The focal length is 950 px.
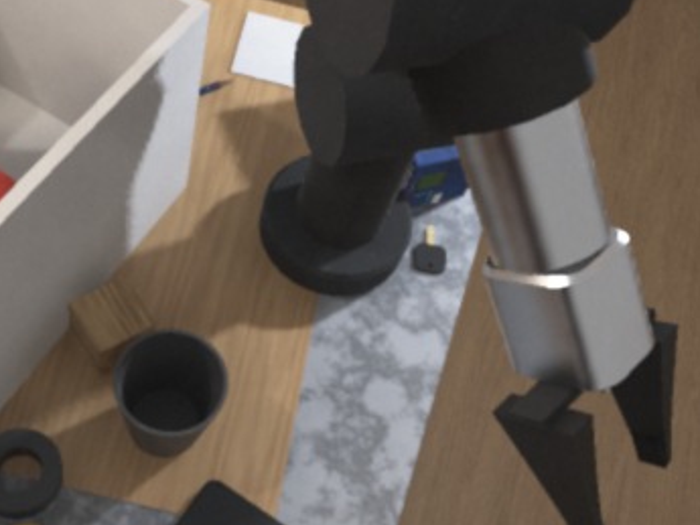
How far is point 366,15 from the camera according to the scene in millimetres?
356

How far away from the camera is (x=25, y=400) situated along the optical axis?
0.699 meters

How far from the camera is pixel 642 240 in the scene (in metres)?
2.123

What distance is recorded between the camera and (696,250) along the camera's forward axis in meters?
2.142

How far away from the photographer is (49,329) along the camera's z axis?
696 mm

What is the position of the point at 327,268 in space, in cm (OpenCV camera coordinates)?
(-1.9, 0.5, 77.3)

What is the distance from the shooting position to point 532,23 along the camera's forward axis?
1.200 ft

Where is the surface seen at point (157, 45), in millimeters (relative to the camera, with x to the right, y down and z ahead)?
(-126, -142, 612)

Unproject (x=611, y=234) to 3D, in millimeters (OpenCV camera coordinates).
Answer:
(117, -13, 436)

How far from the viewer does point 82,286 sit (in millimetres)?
712

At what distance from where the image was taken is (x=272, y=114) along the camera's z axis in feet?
2.906

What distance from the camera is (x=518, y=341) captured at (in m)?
0.453
